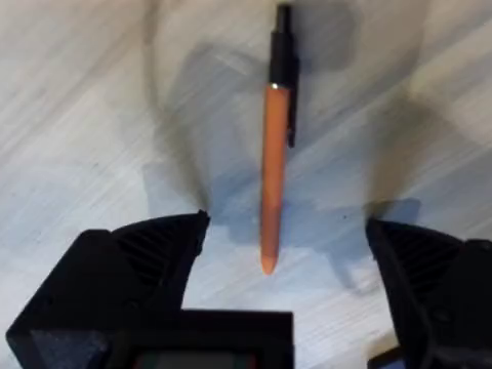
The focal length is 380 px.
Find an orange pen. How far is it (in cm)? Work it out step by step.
Position in the image: (274, 163)
Edges: (262, 137), (294, 139)
Size in the image = √((294 - 262)² + (139 - 137)²) = 32 px
Physical size ≈ 1.6 cm
Depth = focal length × physical size / size in the image = 380 × 1.6 / 32 = 19.0 cm
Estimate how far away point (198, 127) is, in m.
0.19
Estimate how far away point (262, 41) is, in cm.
16.8
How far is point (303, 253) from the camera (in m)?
0.23
